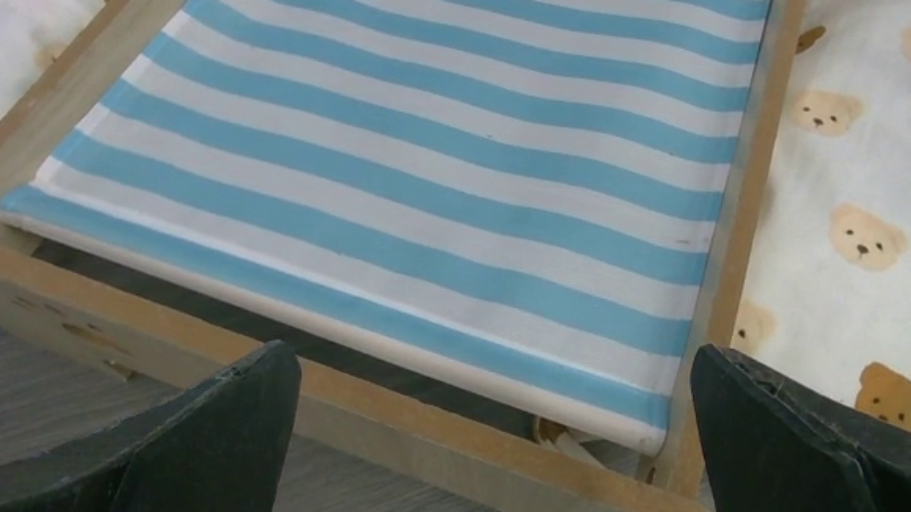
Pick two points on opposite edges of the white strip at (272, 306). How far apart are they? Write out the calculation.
Physical span ~ 33.2 cm
Edge pixels: (6, 212), (660, 444)
Span in the image = sqrt((660 - 6)**2 + (444 - 212)**2) = 694 px
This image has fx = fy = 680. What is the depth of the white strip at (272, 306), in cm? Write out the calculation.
Distance = focal length * physical span / span in the image = 680 * 33.2 / 694 = 32.5 cm
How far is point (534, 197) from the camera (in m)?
0.359
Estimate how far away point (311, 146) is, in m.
0.370
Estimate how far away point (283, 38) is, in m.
0.409
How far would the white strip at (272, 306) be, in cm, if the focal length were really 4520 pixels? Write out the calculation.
Distance = focal length * physical span / span in the image = 4520 * 33.2 / 694 = 216.2 cm
